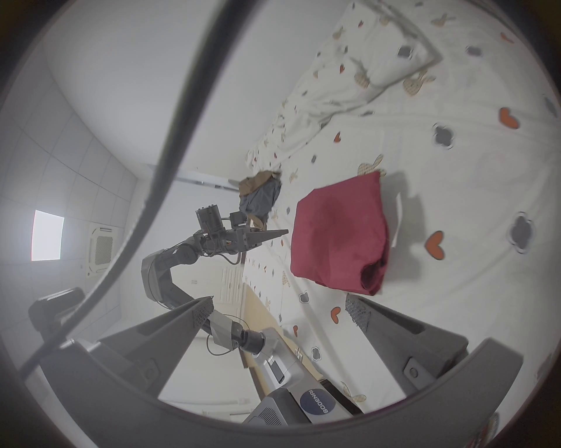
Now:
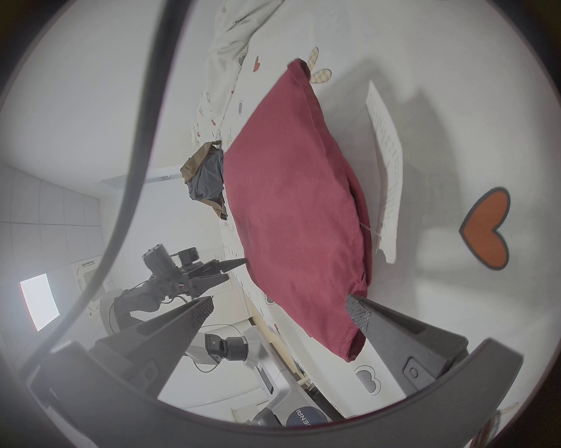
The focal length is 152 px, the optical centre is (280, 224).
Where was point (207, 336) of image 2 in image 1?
[233, 323]
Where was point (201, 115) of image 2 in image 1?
[264, 146]
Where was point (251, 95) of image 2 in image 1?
[327, 156]
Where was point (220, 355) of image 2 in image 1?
[239, 342]
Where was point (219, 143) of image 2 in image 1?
[277, 174]
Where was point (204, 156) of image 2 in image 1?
[264, 181]
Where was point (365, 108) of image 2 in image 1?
[395, 196]
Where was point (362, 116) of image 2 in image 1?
[393, 199]
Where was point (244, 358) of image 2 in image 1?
[258, 351]
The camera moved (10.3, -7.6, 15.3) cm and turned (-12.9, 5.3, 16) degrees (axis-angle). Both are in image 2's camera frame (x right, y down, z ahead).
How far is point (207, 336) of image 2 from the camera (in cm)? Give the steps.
Same point in image 1: (233, 323)
Lens distortion: too large to triangulate
Depth: about 39.5 cm
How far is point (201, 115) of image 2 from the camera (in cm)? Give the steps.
Same point in image 1: (264, 146)
Lens distortion: too large to triangulate
Depth: about 84.1 cm
